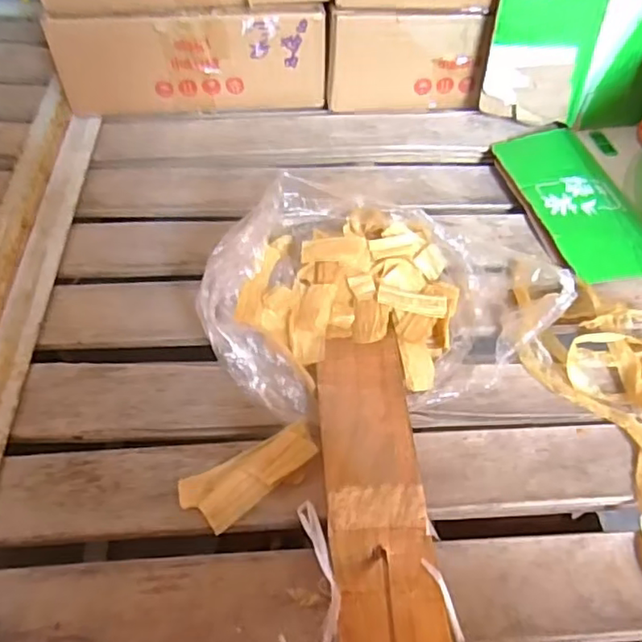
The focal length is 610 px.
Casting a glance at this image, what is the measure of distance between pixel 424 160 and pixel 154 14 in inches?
11.62

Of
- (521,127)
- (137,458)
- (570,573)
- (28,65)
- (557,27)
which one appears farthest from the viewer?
(28,65)

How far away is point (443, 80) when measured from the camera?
62.8 centimetres

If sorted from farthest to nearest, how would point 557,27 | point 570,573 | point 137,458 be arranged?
point 557,27
point 137,458
point 570,573

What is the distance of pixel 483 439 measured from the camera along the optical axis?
418mm

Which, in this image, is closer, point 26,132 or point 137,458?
point 137,458

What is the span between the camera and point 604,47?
22.64 inches

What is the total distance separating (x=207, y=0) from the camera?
0.56 meters

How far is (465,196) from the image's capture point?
22.99 inches

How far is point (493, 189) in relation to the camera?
585 mm

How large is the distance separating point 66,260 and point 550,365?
40.2 cm

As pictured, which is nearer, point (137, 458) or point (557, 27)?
point (137, 458)

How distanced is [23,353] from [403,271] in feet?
0.96

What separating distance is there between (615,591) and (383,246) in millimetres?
277

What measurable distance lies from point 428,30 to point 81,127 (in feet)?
1.20

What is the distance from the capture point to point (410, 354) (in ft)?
1.41

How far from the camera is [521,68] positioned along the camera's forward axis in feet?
1.93

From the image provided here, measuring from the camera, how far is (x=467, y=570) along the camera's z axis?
1.204 feet

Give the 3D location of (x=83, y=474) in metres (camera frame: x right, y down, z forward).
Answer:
(-0.156, 0.100, 0.409)

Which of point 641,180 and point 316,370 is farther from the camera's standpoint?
point 641,180

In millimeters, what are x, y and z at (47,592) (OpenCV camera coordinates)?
(-159, 159, 367)

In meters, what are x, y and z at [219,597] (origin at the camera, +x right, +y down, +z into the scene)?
(-0.059, 0.162, 0.363)

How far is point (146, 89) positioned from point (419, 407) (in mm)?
436
